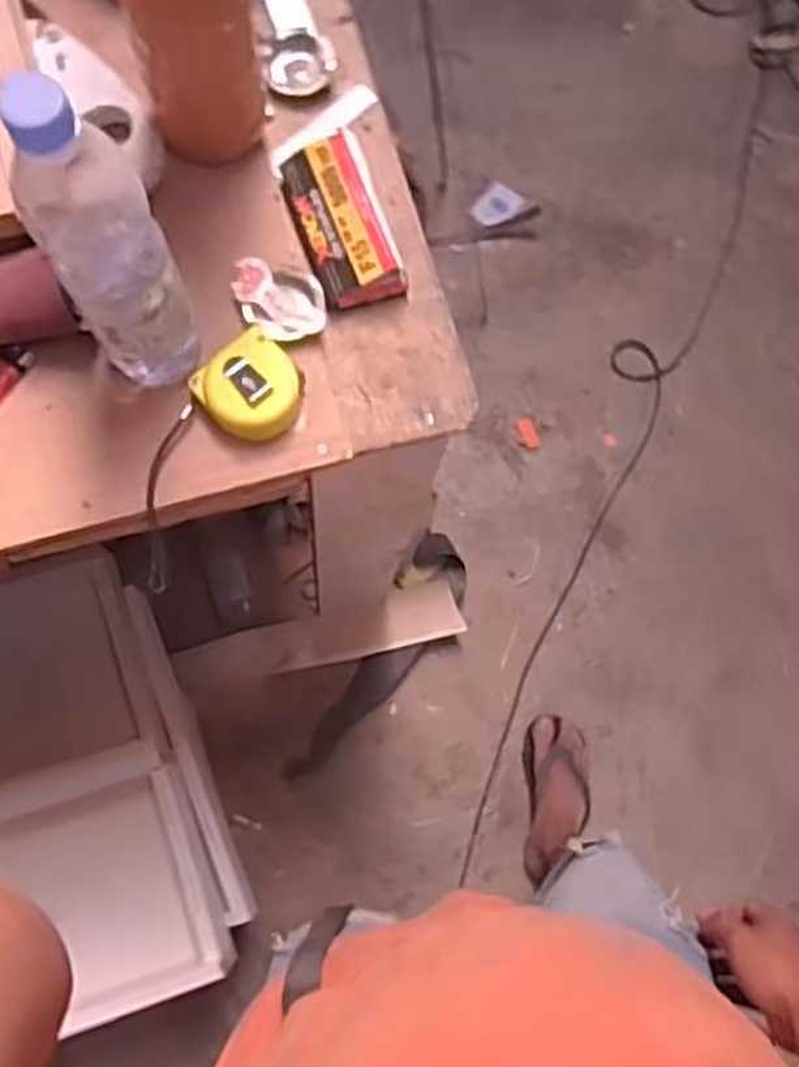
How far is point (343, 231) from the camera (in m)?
0.657
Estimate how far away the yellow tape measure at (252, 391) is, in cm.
63.0
